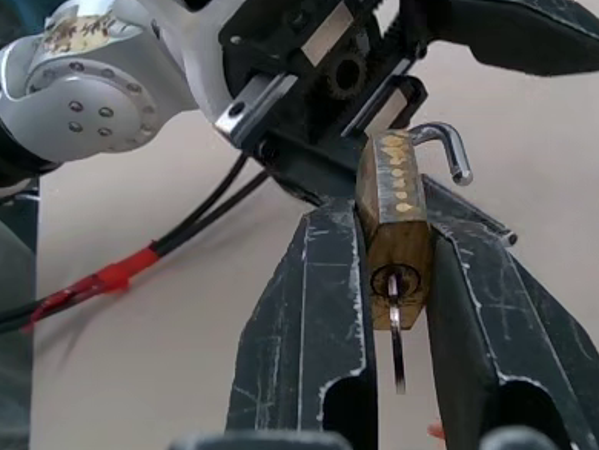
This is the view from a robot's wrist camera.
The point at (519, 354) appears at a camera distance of 6.3 cm.
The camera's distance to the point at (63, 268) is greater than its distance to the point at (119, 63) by 12.4 cm.
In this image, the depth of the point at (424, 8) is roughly 18.9 cm.
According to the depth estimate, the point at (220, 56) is 18.7 cm from the camera.
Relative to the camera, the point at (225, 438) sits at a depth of 5.4 cm.
